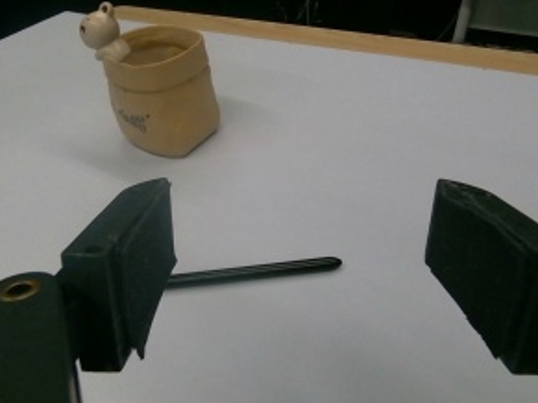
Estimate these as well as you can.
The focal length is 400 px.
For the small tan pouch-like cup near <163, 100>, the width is 0.076 m.
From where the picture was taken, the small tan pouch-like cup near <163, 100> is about 0.277 m away.
